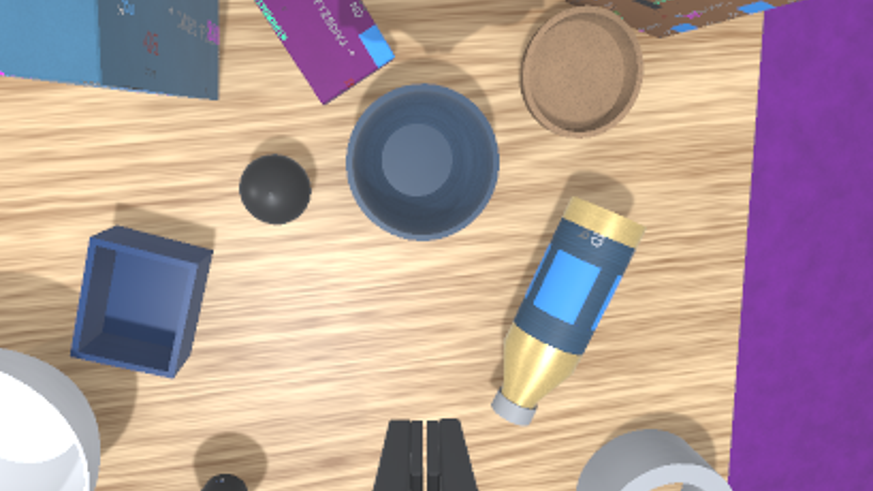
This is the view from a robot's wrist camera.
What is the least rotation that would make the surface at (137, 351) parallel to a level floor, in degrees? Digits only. 89
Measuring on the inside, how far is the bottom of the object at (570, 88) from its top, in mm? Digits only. 15
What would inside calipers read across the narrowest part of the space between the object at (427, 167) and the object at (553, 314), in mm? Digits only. 56
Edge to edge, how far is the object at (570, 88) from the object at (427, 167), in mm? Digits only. 34
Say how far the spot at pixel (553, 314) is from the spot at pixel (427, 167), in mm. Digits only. 126
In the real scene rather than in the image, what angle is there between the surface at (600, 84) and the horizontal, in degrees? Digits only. 0
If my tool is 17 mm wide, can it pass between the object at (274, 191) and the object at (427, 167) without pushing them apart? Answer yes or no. Yes.
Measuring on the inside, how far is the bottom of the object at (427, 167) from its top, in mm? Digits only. 40
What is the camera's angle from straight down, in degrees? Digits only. 14
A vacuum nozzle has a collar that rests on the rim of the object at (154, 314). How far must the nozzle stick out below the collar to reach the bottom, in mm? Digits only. 35
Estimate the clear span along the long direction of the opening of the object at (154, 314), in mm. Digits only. 69
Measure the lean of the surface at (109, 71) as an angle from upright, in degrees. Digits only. 1
